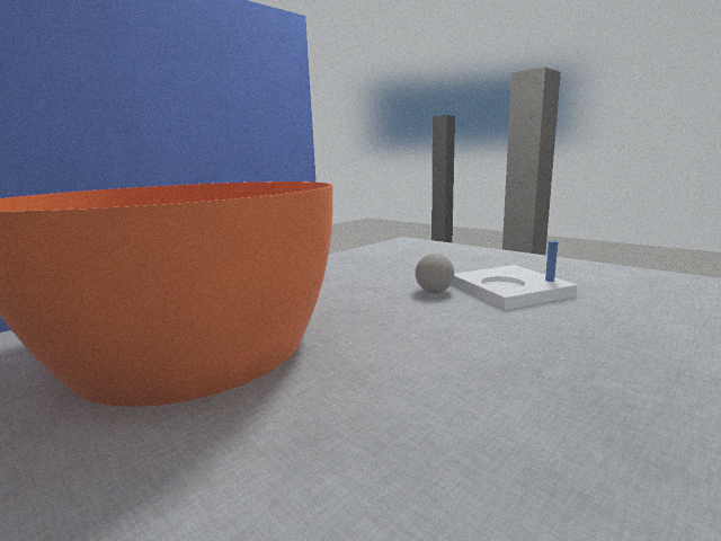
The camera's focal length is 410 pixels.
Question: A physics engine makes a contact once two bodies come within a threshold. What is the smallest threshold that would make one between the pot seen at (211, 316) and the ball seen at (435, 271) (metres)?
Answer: 0.122

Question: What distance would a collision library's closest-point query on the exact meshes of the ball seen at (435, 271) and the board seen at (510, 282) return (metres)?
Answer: 0.010

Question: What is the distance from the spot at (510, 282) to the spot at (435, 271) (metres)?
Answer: 0.093

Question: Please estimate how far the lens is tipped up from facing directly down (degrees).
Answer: 75

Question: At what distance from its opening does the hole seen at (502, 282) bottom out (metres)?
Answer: 0.006

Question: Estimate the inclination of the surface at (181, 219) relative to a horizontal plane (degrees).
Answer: 88

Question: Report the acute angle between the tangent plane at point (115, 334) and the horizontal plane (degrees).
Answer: 75

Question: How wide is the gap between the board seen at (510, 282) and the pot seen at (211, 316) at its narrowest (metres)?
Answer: 0.173

